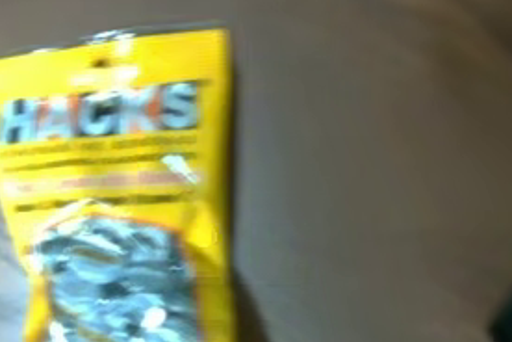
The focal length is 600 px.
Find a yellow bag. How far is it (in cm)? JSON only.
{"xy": [99, 110], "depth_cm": 25.1}
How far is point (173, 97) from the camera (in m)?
0.247
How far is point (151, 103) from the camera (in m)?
0.248
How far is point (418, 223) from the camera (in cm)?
25.0
